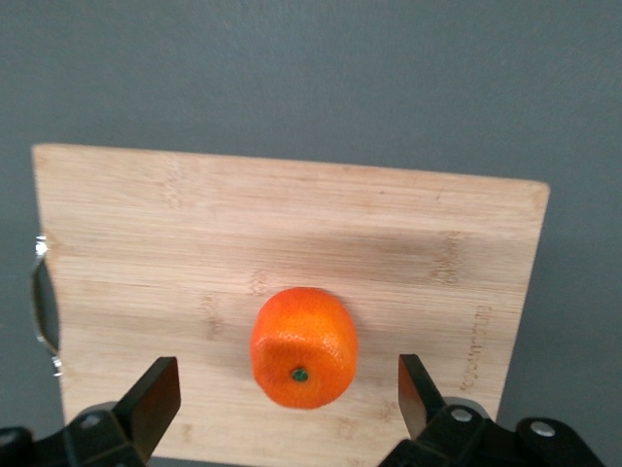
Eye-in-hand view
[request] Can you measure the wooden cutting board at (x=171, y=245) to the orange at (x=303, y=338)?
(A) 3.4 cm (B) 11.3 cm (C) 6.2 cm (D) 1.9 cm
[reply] B
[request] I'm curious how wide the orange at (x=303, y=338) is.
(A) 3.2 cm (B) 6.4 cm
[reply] B
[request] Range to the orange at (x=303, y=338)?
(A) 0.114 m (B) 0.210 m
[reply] B
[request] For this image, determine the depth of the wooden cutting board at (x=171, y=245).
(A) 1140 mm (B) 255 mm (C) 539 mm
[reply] B
